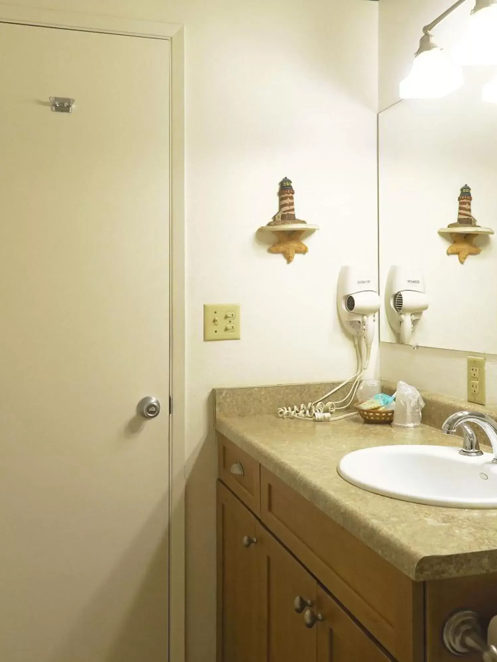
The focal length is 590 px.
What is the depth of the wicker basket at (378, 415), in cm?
173.8
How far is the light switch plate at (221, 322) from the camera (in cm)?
187.3
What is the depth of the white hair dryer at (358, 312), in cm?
197.0
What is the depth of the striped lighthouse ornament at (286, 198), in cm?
188.1
